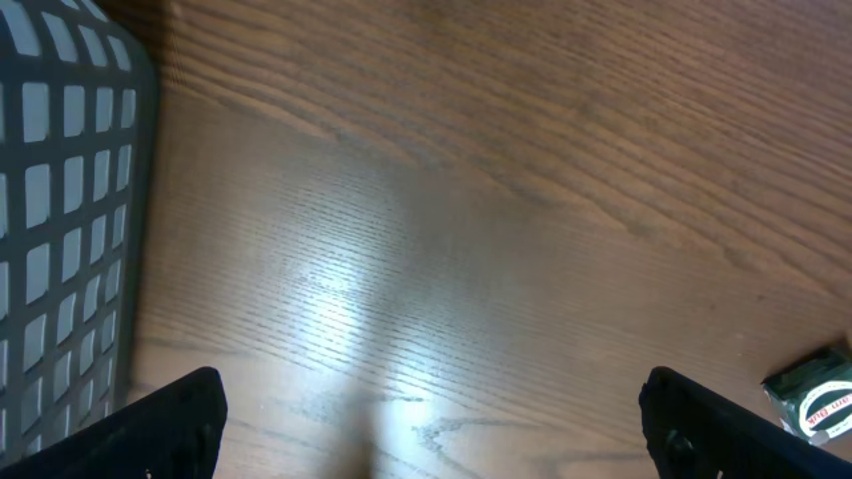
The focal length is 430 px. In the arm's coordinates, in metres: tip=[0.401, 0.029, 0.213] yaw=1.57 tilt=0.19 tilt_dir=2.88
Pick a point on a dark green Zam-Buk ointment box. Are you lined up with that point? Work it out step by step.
Dark green Zam-Buk ointment box: at (808, 390)
Going straight down, the gripper lands at: (412, 204)
Offset right in the picture ≈ 0.315 m
Offset up in the picture ≈ -0.147 m
Picture right, in the arm's axes = (cos(yaw), sin(yaw)) = (cos(1.57), sin(1.57)) = (0.001, 1.000)
Picture up, in the arm's axes = (-sin(yaw), cos(yaw)) = (-1.000, 0.001)
Move = offset right × picture right + offset up × picture up = 0.315 × (0.001, 1.000) + (-0.147) × (-1.000, 0.001) = (0.147, 0.315) m
New position = tip + move = (0.401, 0.029) + (0.147, 0.315) = (0.548, 0.344) m
Length of the move = √(0.147² + 0.315²) = 0.348 m
Lined up (within 0.02 m)? 0.348 ≥ 0.02, so no
